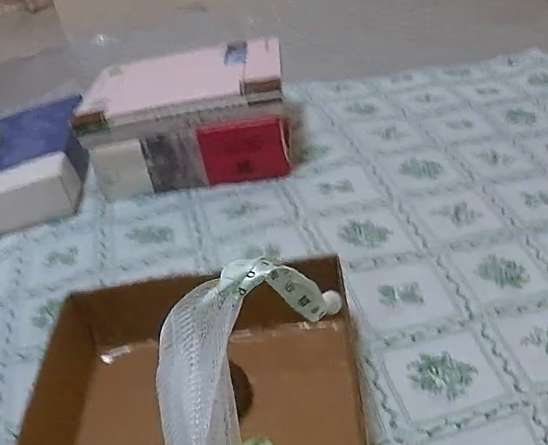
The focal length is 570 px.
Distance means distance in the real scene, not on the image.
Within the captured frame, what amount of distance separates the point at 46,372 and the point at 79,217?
0.286 metres

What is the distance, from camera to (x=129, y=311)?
17.27 inches

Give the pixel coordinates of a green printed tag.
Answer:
[248, 275]

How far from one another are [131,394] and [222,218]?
8.82 inches

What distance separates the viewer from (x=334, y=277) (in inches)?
16.64

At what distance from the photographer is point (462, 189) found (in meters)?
0.585

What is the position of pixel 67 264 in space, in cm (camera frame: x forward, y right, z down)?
(56.6, -20.9, 3.9)

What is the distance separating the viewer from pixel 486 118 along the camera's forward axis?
0.716 metres

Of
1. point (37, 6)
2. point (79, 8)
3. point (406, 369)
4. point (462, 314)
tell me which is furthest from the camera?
point (37, 6)

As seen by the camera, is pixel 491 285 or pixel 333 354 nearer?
pixel 333 354

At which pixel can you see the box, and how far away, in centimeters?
[132, 388], 42.0 centimeters

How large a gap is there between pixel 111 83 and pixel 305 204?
0.968 ft

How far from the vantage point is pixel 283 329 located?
448 millimetres

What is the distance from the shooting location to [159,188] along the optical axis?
2.144 feet

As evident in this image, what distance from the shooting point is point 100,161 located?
637 mm

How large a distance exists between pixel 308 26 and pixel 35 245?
720 mm

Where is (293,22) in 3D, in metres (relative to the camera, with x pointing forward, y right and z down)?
(1.125, 0.047, -0.401)

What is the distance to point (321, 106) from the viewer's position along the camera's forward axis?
774mm

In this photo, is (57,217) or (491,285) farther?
(57,217)
